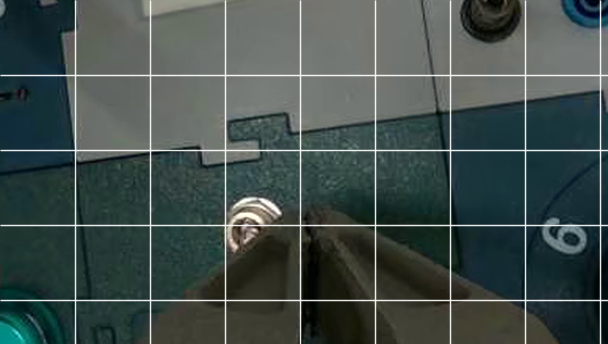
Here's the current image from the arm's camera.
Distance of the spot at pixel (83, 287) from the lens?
About 18.3 cm.

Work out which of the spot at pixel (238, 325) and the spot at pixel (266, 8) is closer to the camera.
The spot at pixel (238, 325).

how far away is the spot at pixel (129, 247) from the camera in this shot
About 18.0 cm.

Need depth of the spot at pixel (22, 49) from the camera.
About 18.3 cm.

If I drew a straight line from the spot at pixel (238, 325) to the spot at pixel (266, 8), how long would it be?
About 10.4 cm.

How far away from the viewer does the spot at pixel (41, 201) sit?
About 18.4 cm.

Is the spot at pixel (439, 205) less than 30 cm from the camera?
Yes.

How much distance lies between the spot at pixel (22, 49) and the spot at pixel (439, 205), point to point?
About 12.1 cm.

